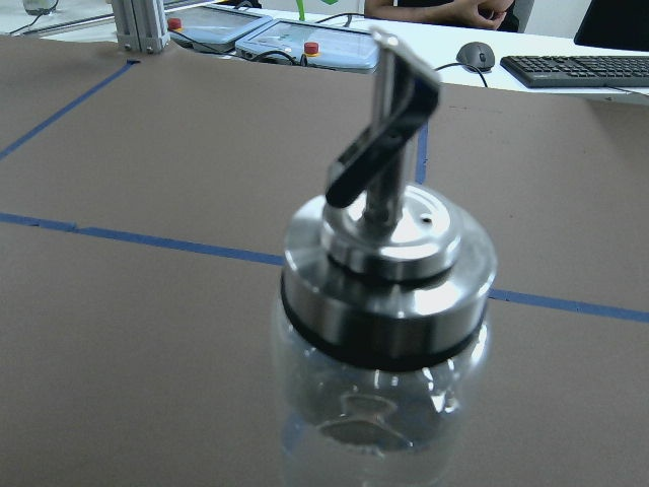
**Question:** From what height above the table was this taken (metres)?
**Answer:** Approximately 0.239 m

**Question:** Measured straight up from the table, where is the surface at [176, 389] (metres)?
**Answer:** Approximately 0.000 m

